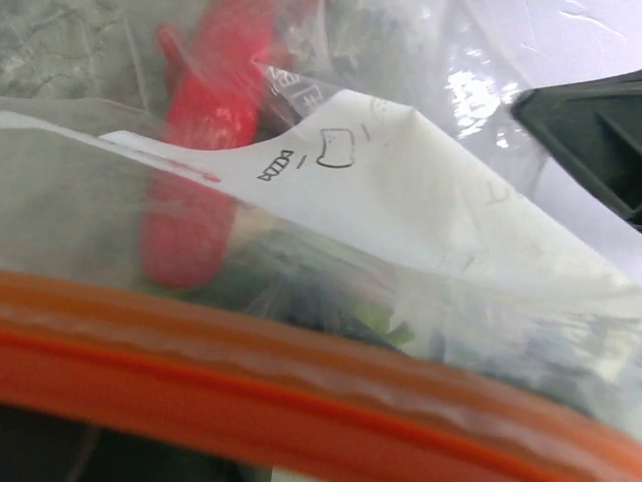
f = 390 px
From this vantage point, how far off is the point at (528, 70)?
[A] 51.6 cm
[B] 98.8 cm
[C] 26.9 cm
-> A
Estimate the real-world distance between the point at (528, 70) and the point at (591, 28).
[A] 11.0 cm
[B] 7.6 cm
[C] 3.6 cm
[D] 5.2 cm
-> B
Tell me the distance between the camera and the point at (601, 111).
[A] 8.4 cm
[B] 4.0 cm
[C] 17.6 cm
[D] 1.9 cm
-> C
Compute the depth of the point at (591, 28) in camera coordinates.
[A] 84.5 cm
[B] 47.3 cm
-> B
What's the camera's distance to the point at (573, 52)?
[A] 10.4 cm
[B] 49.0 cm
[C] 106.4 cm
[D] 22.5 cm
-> B
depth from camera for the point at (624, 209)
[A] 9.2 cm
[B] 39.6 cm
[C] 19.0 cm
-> C
